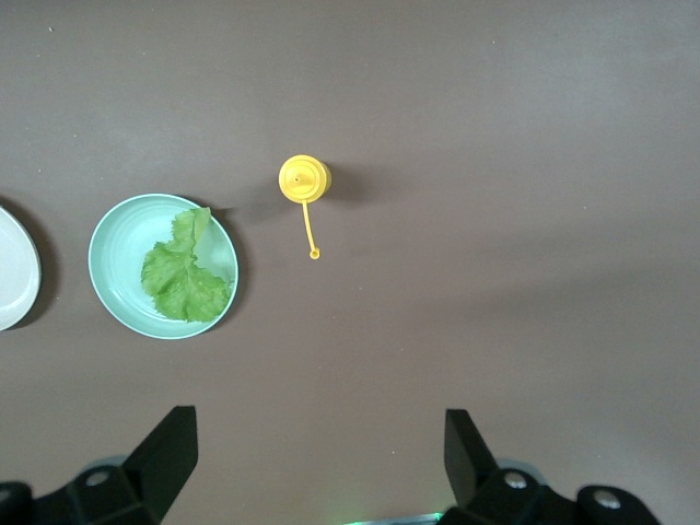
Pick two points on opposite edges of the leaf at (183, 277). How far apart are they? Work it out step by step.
Real span ≈ 12.5 cm
Edges: (171, 231), (194, 320)
Span in the image = √((194 - 171)² + (320 - 231)²) = 92 px
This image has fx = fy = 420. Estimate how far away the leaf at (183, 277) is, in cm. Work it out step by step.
Depth = focal length · real span / span in the image = 420 · 12.5 / 92 = 57.1 cm
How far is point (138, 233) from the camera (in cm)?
56.9
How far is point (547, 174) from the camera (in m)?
0.557
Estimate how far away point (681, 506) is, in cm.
66.4
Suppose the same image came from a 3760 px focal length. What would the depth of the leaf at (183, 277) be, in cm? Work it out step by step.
Depth = focal length · real span / span in the image = 3760 · 12.5 / 92 = 510.9 cm
